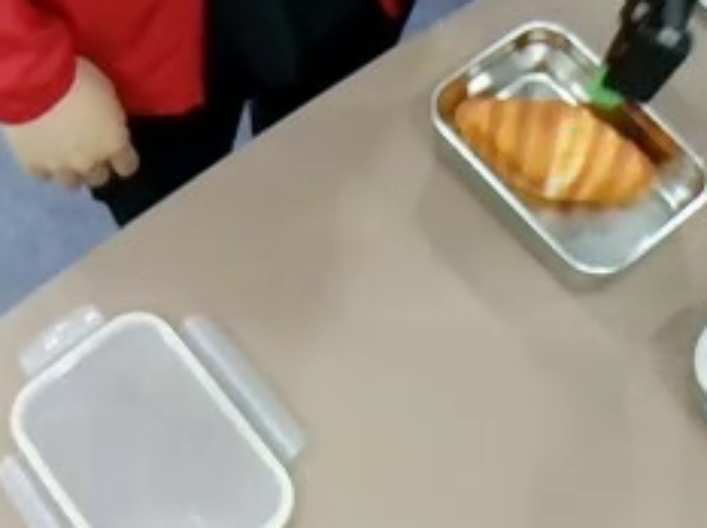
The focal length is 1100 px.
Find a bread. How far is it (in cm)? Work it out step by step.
Location: (556, 156)
Edges: (472, 148), (645, 157)
Size in pixels = sqrt((645 - 472)**2 + (157 - 148)**2) = 173 px
Physical size ~ 12.3 cm
Distance = focal length * physical size / size in pixels = 1100 * 12.3 / 173 = 78.2 cm
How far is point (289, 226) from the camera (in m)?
0.76
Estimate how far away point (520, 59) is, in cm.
78.4
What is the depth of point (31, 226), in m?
1.68
